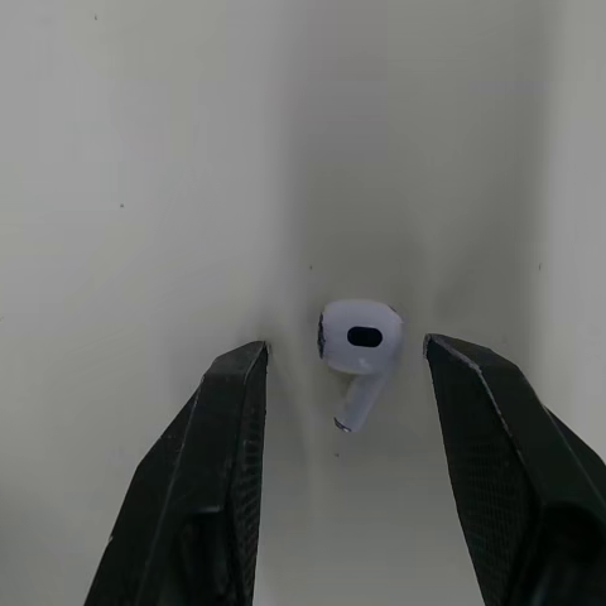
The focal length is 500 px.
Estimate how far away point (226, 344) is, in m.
0.10
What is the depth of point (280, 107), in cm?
8.7
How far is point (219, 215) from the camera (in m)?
0.09
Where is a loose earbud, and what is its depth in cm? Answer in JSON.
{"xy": [356, 360], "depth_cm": 9.7}
